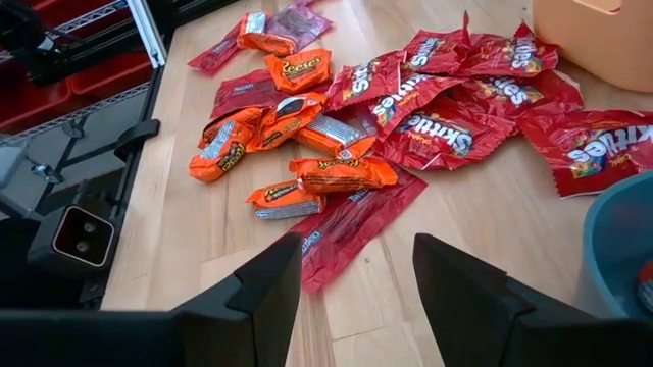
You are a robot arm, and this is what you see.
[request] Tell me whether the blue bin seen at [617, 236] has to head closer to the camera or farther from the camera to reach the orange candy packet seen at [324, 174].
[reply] farther
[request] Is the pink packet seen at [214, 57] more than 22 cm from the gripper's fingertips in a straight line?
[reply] yes
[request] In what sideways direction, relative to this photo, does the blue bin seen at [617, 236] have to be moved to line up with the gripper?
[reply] left
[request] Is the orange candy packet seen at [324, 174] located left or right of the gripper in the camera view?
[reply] left
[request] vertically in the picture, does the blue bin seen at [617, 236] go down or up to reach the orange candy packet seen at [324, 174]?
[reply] up
